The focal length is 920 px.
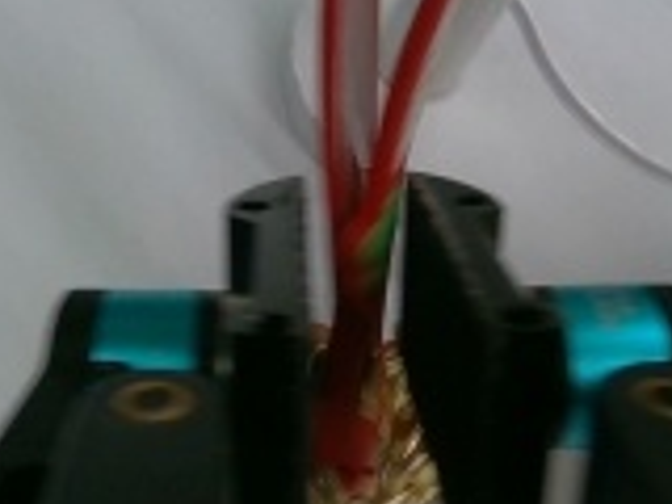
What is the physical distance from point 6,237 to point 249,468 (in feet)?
0.425

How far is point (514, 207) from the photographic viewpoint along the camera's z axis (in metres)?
0.200

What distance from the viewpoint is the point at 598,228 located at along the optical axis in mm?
202

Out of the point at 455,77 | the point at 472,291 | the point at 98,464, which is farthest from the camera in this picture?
the point at 455,77

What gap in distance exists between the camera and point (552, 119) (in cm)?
20.7

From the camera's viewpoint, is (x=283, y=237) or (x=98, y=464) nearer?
(x=98, y=464)

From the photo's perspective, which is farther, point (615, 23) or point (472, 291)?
point (615, 23)

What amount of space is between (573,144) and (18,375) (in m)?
0.129

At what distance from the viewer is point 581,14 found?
22.1 centimetres

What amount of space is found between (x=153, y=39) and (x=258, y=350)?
144 mm

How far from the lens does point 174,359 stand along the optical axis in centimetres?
8.2

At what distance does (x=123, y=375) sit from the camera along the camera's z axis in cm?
7.3

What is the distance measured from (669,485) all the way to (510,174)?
14.4cm

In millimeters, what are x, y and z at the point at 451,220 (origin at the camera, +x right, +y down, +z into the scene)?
(12, -3, 100)

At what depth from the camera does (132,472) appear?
0.062m

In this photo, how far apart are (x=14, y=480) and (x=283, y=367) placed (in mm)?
24

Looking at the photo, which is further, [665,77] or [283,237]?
[665,77]

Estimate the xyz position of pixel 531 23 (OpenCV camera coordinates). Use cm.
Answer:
(4.4, -5.2, 20.9)

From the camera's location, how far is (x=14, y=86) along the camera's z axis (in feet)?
0.655

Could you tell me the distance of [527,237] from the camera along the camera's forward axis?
0.652ft

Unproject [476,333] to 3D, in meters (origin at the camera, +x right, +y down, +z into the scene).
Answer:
(0.012, 0.007, 0.083)

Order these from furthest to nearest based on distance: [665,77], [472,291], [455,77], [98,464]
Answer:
[665,77], [455,77], [472,291], [98,464]
